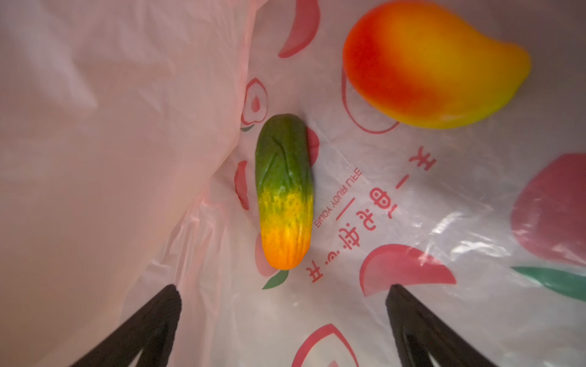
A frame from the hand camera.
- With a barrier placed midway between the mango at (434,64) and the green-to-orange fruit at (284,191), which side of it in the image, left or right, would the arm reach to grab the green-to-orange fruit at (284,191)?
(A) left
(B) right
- A
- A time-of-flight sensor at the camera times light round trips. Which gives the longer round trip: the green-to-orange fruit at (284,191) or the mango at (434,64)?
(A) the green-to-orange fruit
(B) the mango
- A
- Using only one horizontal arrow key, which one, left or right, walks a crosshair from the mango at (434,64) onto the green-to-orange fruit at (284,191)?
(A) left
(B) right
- A
